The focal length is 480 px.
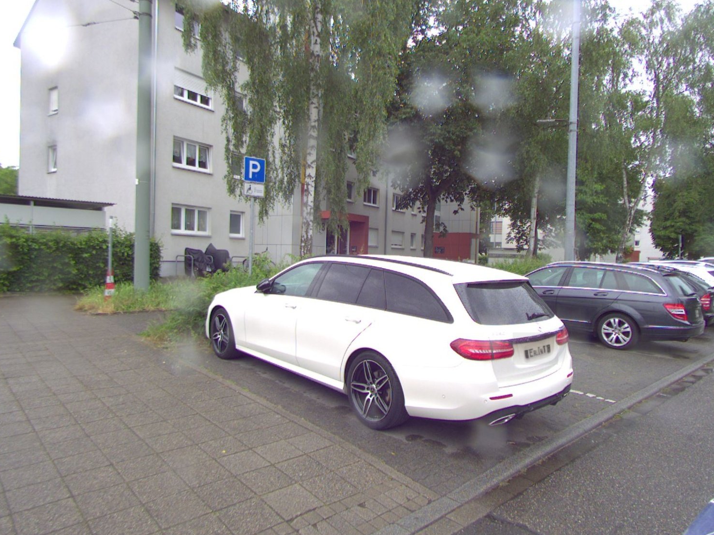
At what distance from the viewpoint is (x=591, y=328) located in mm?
8912

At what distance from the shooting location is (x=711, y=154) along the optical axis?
1099 inches

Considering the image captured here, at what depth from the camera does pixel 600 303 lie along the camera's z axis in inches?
342

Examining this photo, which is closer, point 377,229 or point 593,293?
point 593,293

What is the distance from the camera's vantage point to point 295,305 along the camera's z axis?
5182mm

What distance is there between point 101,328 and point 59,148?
58.2 ft

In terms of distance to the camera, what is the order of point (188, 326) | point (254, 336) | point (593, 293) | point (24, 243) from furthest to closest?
point (24, 243)
point (593, 293)
point (188, 326)
point (254, 336)

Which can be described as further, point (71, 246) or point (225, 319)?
point (71, 246)

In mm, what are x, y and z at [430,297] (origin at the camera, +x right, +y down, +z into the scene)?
(629, 242, 4124)

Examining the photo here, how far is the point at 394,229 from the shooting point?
115 feet

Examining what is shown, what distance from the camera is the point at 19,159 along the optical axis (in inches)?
931

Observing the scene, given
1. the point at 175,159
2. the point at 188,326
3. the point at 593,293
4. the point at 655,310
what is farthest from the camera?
the point at 175,159

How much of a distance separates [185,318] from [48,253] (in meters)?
6.86

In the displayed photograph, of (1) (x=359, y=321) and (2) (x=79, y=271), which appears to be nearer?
(1) (x=359, y=321)

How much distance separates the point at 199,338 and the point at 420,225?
1275 inches

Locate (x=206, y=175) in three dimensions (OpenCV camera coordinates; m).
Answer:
(-6.51, -3.84, 20.42)

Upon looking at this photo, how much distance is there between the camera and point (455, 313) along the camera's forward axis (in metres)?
3.87

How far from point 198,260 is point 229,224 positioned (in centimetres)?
334

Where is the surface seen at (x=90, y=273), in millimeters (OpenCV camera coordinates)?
(-7035, 140, 12391)

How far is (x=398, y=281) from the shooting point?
4.38 meters

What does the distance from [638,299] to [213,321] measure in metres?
7.03

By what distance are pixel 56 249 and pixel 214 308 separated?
7.74m

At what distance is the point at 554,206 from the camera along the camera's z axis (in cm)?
3168
